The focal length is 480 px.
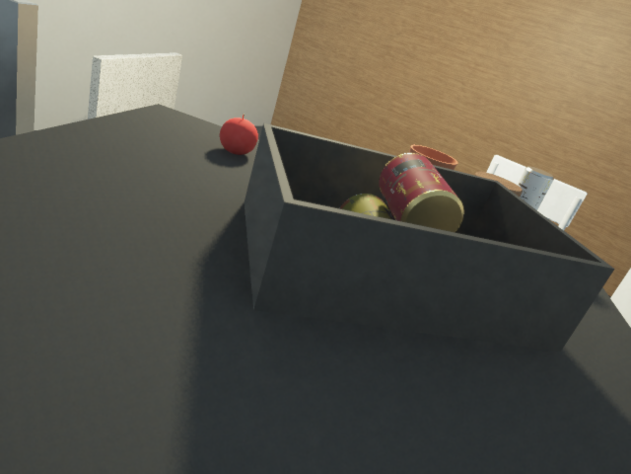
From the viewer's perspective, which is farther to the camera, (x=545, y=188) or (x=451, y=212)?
(x=545, y=188)

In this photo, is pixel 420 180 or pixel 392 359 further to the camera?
pixel 420 180

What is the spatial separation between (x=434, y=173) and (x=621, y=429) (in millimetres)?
326

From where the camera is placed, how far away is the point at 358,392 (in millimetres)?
411

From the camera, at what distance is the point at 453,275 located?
49.2 centimetres

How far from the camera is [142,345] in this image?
15.21 inches

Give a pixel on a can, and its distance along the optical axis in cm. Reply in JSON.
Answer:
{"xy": [419, 194], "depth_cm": 52.4}

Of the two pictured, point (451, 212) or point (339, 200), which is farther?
point (339, 200)

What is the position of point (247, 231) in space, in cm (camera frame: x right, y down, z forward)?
(-8.6, -0.7, 60.4)

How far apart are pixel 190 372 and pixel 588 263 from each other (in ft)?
1.400

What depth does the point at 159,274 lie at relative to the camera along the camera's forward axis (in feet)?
1.571

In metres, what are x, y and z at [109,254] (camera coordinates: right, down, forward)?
(-0.209, 0.018, 0.484)

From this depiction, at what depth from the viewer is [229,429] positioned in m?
0.339

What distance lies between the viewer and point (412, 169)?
0.568m

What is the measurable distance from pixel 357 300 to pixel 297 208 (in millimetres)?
124

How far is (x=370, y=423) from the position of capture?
0.383m

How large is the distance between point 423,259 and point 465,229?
329 millimetres

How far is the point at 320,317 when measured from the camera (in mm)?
490
